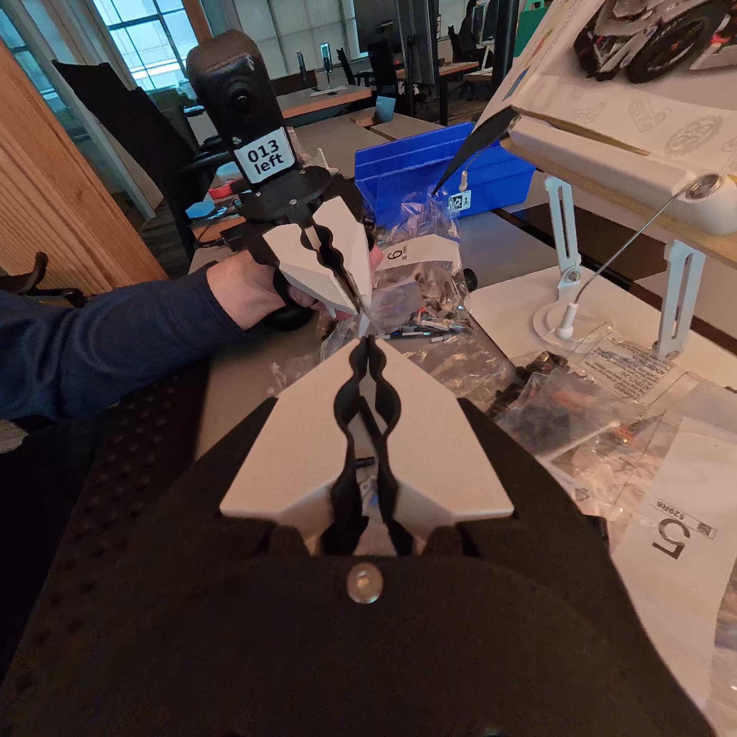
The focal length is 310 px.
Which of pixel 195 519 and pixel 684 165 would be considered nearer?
pixel 195 519

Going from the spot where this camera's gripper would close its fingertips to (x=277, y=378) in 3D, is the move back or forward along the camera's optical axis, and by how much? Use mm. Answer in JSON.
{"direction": "forward", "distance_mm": 208}

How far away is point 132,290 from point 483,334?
0.399 metres

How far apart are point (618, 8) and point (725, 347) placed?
28.8cm

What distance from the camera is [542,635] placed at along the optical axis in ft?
0.145

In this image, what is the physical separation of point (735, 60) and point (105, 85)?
5.331 ft

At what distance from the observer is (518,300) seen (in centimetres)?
37.9

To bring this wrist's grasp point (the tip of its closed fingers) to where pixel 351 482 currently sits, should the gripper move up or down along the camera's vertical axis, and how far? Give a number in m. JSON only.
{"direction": "down", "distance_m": 0.043}

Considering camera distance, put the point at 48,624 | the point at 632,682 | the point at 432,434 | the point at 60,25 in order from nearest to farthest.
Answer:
1. the point at 632,682
2. the point at 432,434
3. the point at 48,624
4. the point at 60,25

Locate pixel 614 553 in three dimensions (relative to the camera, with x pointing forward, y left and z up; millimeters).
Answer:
(170, -136, -102)

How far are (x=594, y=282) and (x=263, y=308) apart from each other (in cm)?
39.6

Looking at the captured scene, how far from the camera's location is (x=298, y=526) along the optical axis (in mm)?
66

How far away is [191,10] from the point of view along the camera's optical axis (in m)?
3.303

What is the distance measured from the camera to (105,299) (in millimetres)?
342

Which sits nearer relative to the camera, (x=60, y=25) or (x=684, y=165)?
(x=684, y=165)

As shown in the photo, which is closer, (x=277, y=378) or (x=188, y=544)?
(x=188, y=544)

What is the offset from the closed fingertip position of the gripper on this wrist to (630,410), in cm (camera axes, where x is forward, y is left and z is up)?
(6.0, -18.0, -4.4)

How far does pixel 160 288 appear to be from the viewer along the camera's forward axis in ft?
1.128

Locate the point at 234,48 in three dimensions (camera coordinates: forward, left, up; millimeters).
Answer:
(176, 76, 182)

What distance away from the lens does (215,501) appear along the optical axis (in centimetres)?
6.5

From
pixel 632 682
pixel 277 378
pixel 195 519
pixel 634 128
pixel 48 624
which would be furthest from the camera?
pixel 277 378

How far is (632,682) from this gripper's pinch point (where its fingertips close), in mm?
130

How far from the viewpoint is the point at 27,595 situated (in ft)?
0.963

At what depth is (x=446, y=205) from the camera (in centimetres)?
49.5

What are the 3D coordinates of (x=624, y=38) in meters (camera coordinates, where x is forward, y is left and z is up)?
(0.199, -0.165, 0.213)

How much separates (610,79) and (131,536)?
46.2cm

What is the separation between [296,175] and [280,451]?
9.64 inches
